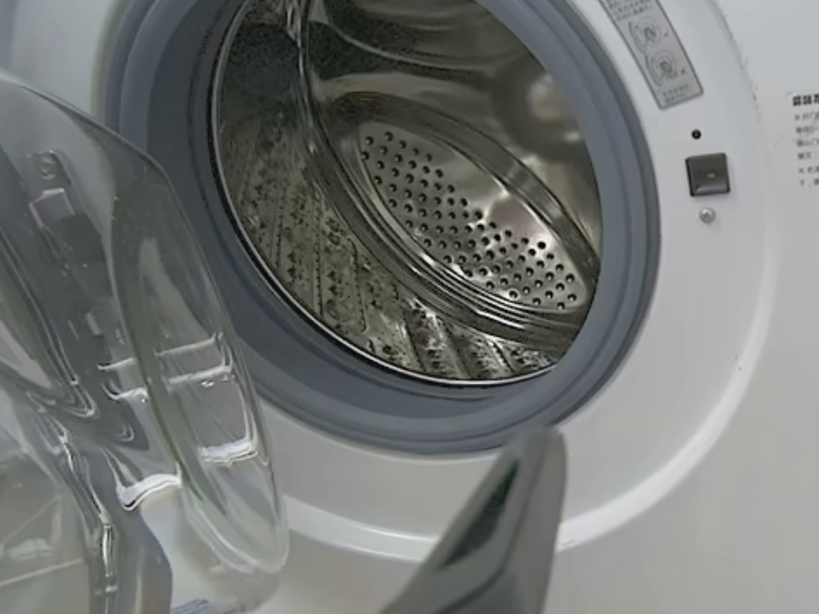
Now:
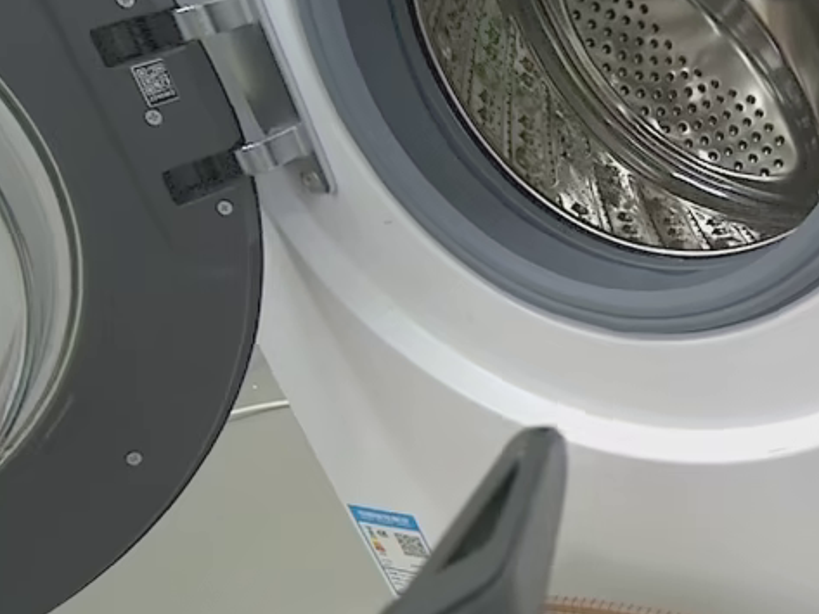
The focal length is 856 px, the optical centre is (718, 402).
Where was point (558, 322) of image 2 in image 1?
[369, 451]
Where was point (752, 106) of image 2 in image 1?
[543, 250]
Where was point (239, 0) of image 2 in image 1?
[60, 196]
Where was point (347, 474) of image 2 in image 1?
out of view
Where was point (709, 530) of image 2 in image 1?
out of view
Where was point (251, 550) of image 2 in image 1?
out of view
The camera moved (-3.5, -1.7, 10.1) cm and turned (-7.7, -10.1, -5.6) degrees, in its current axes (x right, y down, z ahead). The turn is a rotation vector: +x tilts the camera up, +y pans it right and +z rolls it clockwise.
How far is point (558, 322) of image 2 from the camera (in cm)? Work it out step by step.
In image 1: (369, 451)
Lens distortion: small
Without the rotation = (369, 451) rotated by (7.7, 10.1, 5.6) degrees = (536, 311)
Disparity in x = 536 - 558 = -22 px
Pixels from centre = 536 - 718 = -182 px
Depth = (focal length × move right - pixels from centre × move ahead) / disparity = (856 × (-3.5) - (-182) × 10.1) / (-22) = (-2996 - (-1838.2)) / (-22) = -1157.8 / (-22) = 52.6 cm
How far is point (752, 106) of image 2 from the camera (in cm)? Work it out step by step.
In image 1: (543, 250)
Lens distortion: small
Without the rotation = (543, 250) rotated by (7.7, 10.1, 5.6) degrees = (714, 122)
Disparity in x = 714 - 752 = -38 px
Pixels from centre = 714 - 718 = -4 px
Depth = (focal length × move right - pixels from centre × move ahead) / disparity = (856 × (-3.5) - (-4) × 10.1) / (-38) = (-2996 - (-40.4)) / (-38) = -2955.6 / (-38) = 77.8 cm
